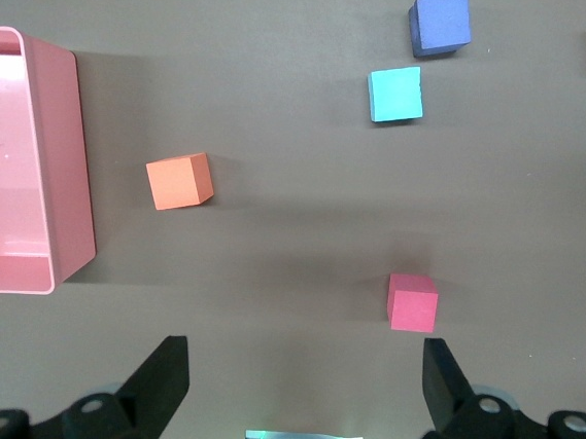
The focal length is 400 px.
[INFO] sideways alignment to the blue block at <440, 30>: 5.3 inches right
[INFO] axial distance tip to the blue block at <440, 30>: 12.7 inches
[INFO] gripper-frame up/down to the blue block at <440, 30>: 9.1 inches up
